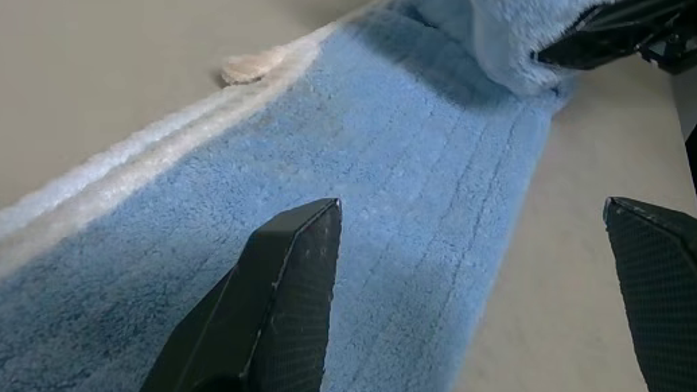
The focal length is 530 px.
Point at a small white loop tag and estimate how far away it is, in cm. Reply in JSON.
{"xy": [256, 65], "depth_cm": 19.7}
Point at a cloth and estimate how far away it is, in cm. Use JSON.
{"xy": [376, 206], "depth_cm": 17.0}
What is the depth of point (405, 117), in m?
0.210
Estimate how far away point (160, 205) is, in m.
0.139
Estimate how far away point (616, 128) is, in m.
0.312
